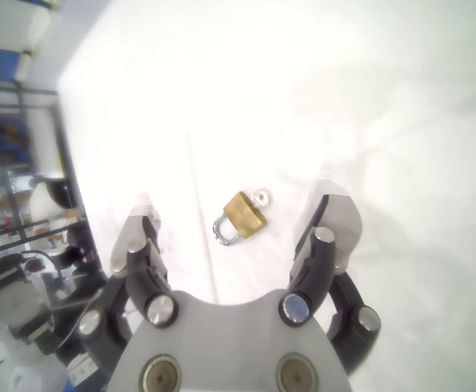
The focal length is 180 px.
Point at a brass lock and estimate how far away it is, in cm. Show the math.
Position in the image: (242, 211)
Edge pixels: (229, 201), (254, 233)
Apparent size = √((254 - 229)² + (233 - 201)²) = 41 px
Physical size ≈ 4.3 cm
Distance from the camera = focal length × physical size / apparent size = 180 × 4.3 / 41 = 18.9 cm
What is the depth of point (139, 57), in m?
0.243
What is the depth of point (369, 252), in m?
0.144
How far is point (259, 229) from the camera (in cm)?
18.8
